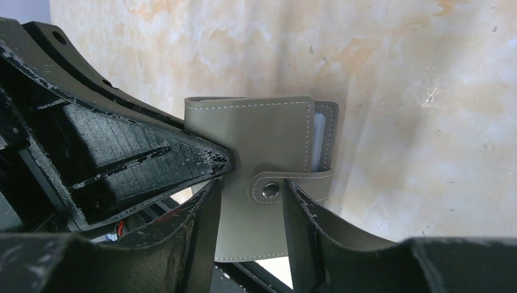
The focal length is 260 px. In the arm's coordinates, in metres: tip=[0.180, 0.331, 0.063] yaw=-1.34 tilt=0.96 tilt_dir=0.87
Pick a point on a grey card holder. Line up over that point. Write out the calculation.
Grey card holder: pixel (277, 130)
Where the gripper would land: (251, 184)
Gap right in the picture ≈ 0.013 m
Gap up in the picture ≈ 0.030 m
Picture right, in the arm's axes = (cos(yaw), sin(yaw)) = (cos(-1.34), sin(-1.34)) = (0.229, -0.973)
Picture up, in the arm's axes = (-sin(yaw), cos(yaw)) = (0.973, 0.229)
Move = gap right × picture right + gap up × picture up = 0.013 × (0.229, -0.973) + 0.030 × (0.973, 0.229) = (0.032, -0.006) m
Target = tip + move = (0.180, 0.331) + (0.032, -0.006) = (0.212, 0.325) m
Distance to move = √(0.032² + (-0.006)²) = 0.033 m
Lined up to begin with (within 0.02 m)? 0.033 ≥ 0.02, so no
